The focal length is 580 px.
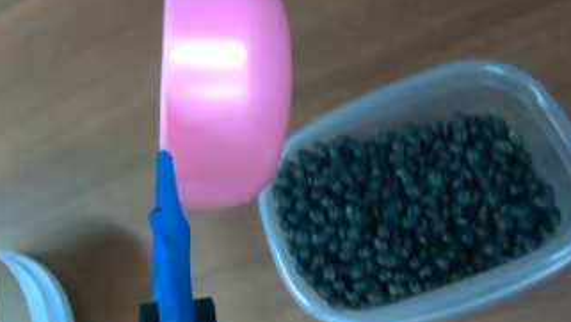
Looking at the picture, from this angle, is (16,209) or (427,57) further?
(16,209)

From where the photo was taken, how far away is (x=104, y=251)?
429 mm

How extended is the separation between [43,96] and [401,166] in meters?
0.324

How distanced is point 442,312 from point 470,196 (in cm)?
7.6

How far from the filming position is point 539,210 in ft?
1.091

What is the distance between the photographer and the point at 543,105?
0.311m

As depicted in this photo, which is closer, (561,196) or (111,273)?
(561,196)

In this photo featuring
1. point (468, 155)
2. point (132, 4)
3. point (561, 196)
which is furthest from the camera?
point (132, 4)

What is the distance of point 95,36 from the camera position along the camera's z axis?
0.498m

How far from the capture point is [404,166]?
0.347 meters

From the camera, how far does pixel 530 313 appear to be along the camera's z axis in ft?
1.152

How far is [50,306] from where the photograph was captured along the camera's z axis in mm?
398

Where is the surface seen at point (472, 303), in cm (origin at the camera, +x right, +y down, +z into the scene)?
(8.7, 6.8, 29.6)

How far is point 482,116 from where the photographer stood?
1.174 ft

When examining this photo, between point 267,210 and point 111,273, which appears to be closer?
point 267,210

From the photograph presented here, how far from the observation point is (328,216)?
0.323 m

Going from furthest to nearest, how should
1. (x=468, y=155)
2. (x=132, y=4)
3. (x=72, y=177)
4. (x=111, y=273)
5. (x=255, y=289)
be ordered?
(x=132, y=4)
(x=72, y=177)
(x=111, y=273)
(x=255, y=289)
(x=468, y=155)

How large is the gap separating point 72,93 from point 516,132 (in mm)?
346

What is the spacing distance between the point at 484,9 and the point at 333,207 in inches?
7.44

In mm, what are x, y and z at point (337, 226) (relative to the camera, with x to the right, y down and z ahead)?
(26, 36, 322)

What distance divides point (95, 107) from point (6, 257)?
14.3cm

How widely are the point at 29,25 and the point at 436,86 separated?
391 millimetres

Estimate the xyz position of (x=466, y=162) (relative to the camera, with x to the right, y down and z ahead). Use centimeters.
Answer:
(10.1, 0.1, 35.2)
